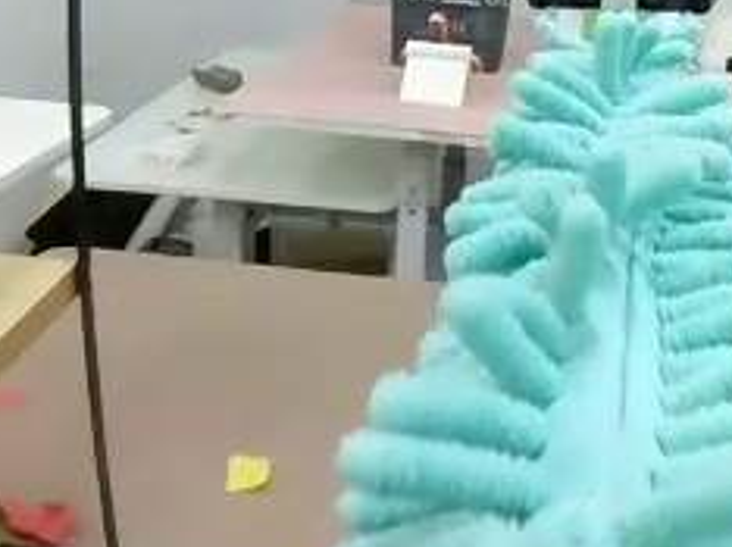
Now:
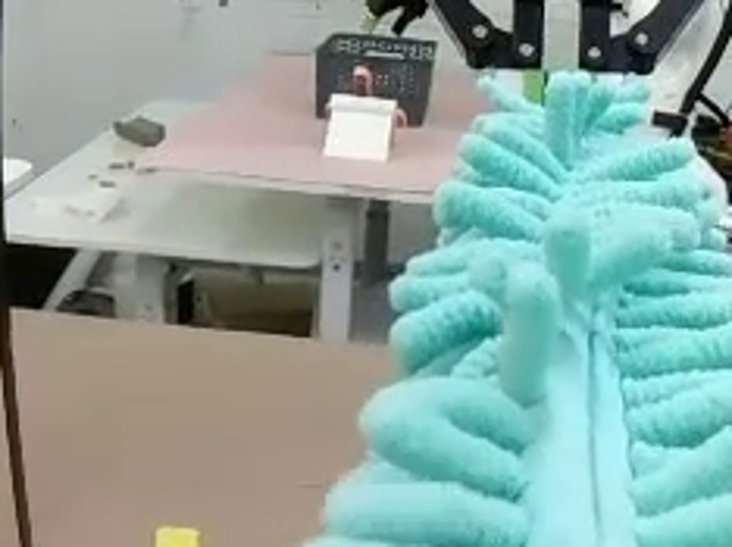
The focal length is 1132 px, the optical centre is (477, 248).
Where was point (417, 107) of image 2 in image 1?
[493, 53]
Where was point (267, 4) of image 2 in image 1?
out of view
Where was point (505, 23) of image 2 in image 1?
out of view
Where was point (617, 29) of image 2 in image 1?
out of view
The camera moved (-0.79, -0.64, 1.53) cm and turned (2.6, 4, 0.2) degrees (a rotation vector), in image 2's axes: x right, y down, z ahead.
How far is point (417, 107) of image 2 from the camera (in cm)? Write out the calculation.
In image 1: (493, 53)
Lens distortion: small
With the camera's turn undone = (493, 53) rotated by (-2.6, -4, -0.2) degrees = (413, 105)
Parallax in x = 413 - 417 = -4 px, too small to triangulate
Estimated depth ≈ 203.4 cm
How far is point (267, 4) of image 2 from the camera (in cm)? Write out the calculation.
In image 1: out of view, so can't triangulate
Estimated depth ≈ 329.0 cm
